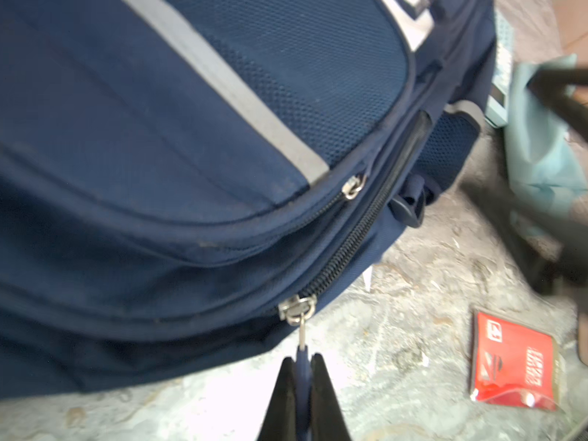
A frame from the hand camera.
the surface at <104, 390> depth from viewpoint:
0.125 m
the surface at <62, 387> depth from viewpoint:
0.114 m
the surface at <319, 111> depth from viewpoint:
0.092 m
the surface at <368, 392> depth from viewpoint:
0.189 m
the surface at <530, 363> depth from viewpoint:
0.265 m
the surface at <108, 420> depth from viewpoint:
0.128 m
